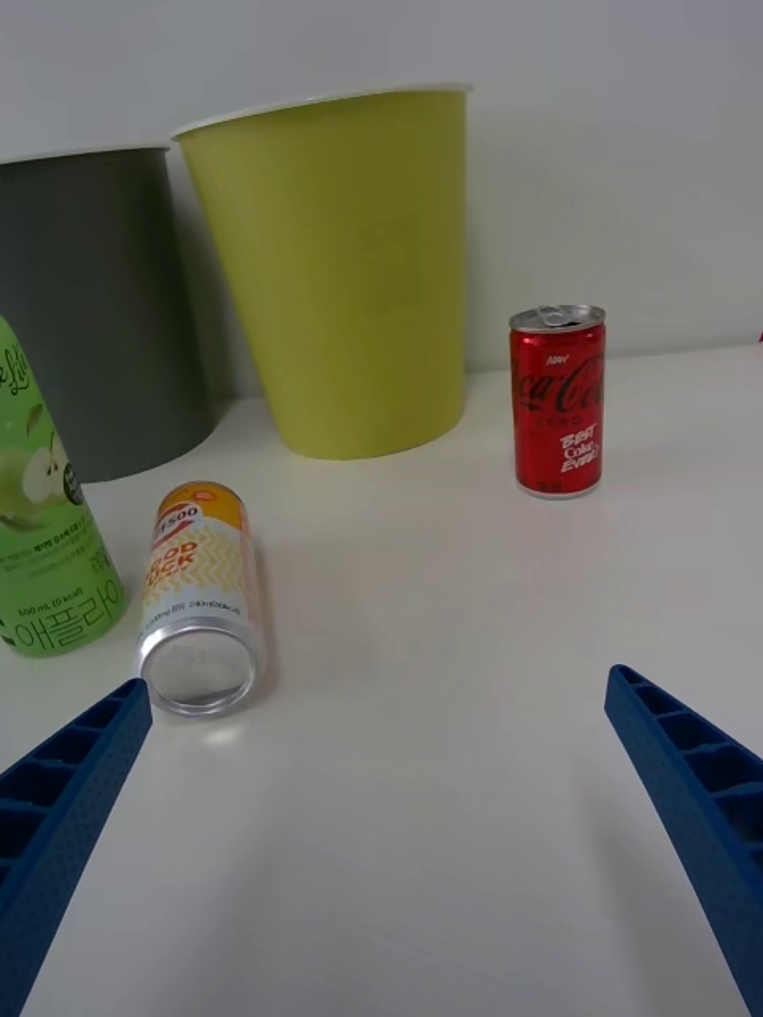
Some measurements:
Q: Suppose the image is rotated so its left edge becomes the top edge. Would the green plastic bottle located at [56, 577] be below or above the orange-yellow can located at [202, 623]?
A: Above
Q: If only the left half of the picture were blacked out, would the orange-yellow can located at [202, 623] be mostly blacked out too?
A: Yes
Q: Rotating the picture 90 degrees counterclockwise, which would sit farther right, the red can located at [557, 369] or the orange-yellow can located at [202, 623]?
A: The orange-yellow can
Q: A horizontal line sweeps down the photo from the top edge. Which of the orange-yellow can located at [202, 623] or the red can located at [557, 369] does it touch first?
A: The red can
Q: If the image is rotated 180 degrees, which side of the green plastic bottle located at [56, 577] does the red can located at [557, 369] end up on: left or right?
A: Left
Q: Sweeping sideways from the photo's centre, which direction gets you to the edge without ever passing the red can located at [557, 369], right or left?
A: Left
